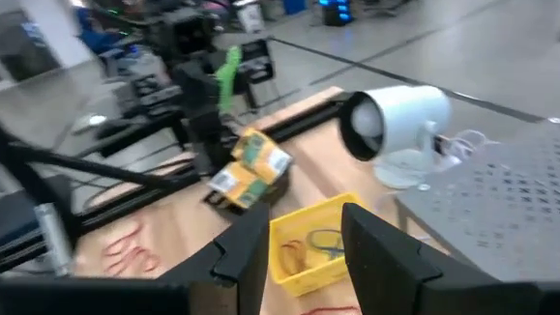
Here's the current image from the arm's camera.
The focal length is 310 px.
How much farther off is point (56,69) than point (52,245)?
Approximately 447 cm.
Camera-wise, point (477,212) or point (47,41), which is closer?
Going with point (477,212).
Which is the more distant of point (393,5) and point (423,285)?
Point (393,5) lies farther out.
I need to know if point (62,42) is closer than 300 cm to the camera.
No.
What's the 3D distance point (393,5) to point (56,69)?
~538 cm
